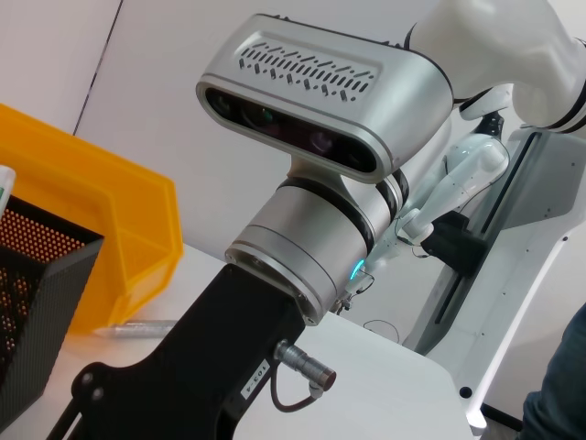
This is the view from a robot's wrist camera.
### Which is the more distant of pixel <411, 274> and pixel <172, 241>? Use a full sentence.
Between pixel <172, 241> and pixel <411, 274>, the one that lies farther from the camera is pixel <411, 274>.

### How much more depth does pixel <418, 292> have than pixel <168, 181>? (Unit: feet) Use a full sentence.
Subtracting the depth of pixel <168, 181> from that of pixel <418, 292> gives 6.0 ft.

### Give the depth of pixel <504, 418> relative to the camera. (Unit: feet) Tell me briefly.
Judging by eye, pixel <504, 418> is 9.2 ft from the camera.

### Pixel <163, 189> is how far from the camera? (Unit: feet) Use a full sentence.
From the viewpoint of this photo, pixel <163, 189> is 1.7 ft away.

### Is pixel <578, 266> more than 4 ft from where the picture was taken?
yes

